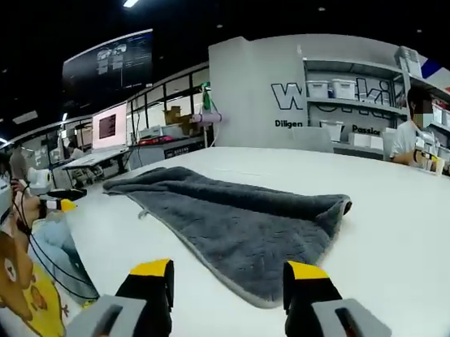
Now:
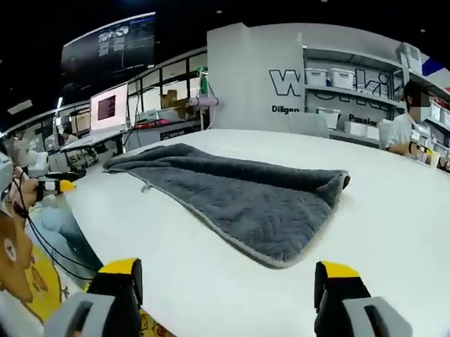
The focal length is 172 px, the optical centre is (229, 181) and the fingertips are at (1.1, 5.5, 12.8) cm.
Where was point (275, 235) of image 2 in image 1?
[267, 272]
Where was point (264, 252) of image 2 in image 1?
[253, 291]
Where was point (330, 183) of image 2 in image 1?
[330, 210]
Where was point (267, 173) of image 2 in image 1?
[264, 200]
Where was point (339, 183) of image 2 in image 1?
[340, 210]
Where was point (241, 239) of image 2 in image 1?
[231, 278]
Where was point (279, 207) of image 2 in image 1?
[273, 240]
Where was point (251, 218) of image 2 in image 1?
[243, 253]
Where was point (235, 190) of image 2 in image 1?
[231, 219]
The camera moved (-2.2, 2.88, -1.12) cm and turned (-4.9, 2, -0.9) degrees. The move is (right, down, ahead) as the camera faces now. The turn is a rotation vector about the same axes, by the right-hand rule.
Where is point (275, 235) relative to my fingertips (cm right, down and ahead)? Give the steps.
Same point in image 1: (267, 272)
Lens distortion: too large to triangulate
Depth ≈ 21.4 cm
Right of the camera ≈ 6.1 cm
Down from the camera ≈ 7.2 cm
From the fingertips = (right, down, depth) - fingertips = (6.1, 7.2, 21.4) - (1.1, 5.5, 12.8) = (5.0, 1.7, 8.6) cm
Between the fingers? no
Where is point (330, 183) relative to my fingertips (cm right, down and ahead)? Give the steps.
Same point in image 1: (330, 210)
Lens distortion: too large to triangulate
Depth ≈ 29.0 cm
Right of the camera ≈ 19.3 cm
Down from the camera ≈ 0.4 cm
From the fingertips = (right, down, depth) - fingertips = (19.3, 0.4, 29.0) - (1.1, 5.5, 12.8) = (18.2, -5.1, 16.2) cm
Between the fingers? no
